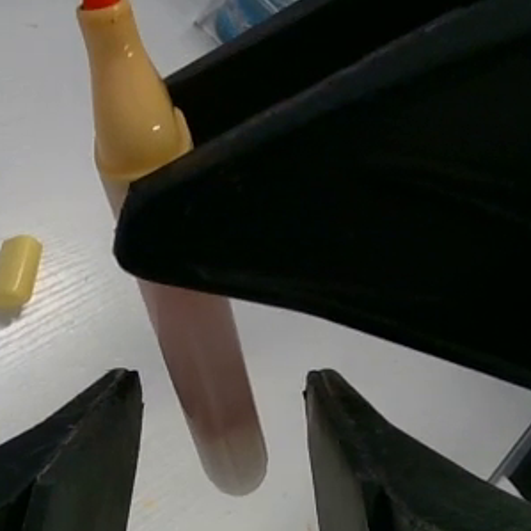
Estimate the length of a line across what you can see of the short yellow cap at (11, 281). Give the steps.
Physical size ≈ 4.4 cm
Opposite edges: (4, 311), (23, 235)
Size in the image = √((23 − 4)² + (311 − 235)²) = 78 px
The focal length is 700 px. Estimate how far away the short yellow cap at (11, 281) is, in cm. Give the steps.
Depth = focal length × physical size ÷ size in the image = 700 × 4.4 ÷ 78 = 39.5 cm
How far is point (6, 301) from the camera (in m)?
0.37
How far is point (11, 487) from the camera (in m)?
0.08
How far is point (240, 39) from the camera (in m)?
0.12
